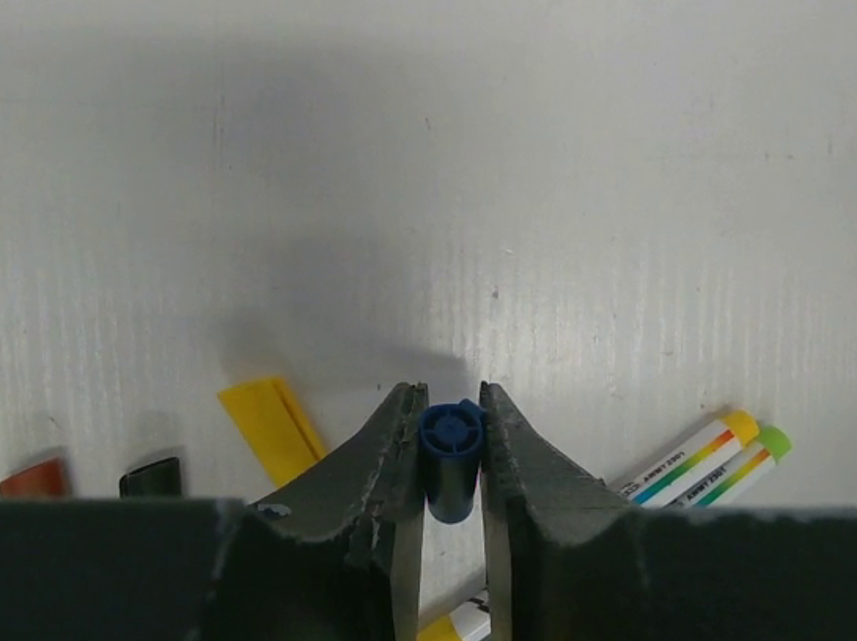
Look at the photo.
> Tell me whether the green cap located at column 772, row 437 sits left of the fingers.
no
> How much does the wrist need to advance for the fingertips to be even with the green cap located at column 772, row 437, in mm?
5
